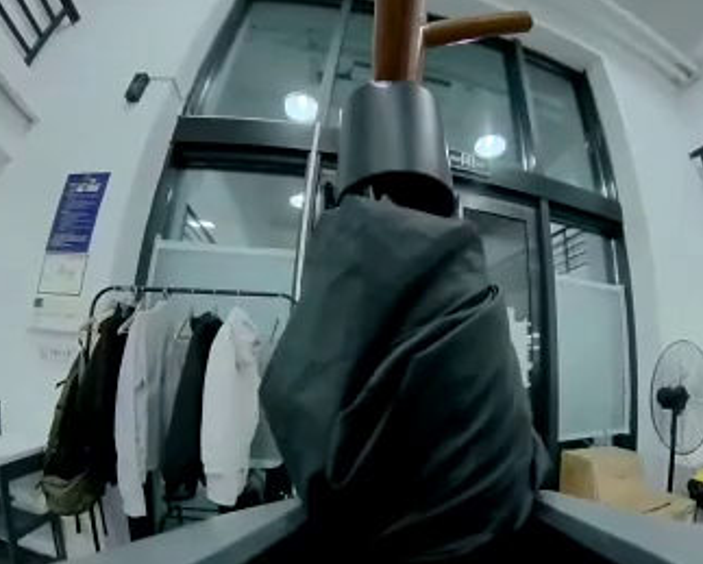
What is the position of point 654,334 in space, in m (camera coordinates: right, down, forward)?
(2.340, 0.327, 1.889)

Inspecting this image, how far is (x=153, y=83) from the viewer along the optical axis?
1789 mm

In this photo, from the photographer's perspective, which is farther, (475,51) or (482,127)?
(475,51)

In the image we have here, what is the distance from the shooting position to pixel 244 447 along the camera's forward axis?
53.77 inches

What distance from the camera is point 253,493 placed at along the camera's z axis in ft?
5.65

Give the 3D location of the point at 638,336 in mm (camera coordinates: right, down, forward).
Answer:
(2316, 368, 2028)

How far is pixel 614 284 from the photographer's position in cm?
231.3

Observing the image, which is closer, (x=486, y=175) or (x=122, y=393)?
(x=122, y=393)

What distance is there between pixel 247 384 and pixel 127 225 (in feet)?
3.39

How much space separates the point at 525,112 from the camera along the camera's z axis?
2.48m

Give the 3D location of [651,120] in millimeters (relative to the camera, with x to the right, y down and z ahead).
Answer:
(3010, -1870, 2493)

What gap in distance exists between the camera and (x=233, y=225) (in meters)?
2.02

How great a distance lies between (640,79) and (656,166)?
137.0 cm

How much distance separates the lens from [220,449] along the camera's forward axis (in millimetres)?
1049

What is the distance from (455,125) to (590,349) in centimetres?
206.7

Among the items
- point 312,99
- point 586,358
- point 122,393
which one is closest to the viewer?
point 122,393

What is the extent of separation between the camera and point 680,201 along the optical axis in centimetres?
223.8

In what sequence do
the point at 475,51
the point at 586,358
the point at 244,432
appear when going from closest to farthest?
the point at 244,432
the point at 586,358
the point at 475,51

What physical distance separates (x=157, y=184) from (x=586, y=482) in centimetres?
303.3

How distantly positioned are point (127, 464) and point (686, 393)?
3054mm

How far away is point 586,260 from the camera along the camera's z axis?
2.32 m

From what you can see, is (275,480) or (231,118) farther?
(231,118)

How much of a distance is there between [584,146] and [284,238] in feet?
9.70
